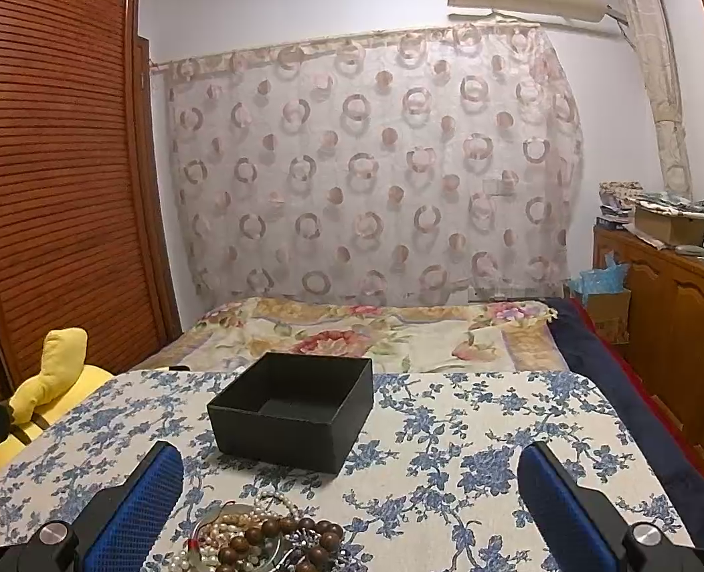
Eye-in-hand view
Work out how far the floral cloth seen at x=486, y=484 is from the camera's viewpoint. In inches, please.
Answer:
12.0 inches.
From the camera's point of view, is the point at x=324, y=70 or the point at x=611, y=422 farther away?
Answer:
The point at x=324, y=70.
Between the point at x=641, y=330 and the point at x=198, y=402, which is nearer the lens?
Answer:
The point at x=198, y=402.
